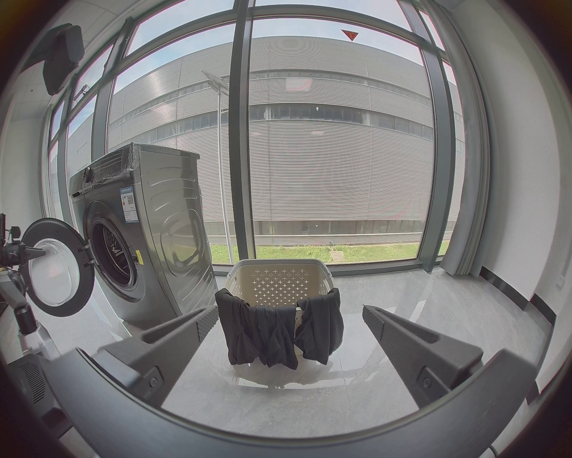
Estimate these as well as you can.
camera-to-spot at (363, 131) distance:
84 cm
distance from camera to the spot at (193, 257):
65 cm
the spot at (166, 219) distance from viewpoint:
48 cm
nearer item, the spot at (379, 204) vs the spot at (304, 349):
the spot at (304, 349)
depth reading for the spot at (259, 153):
91 cm
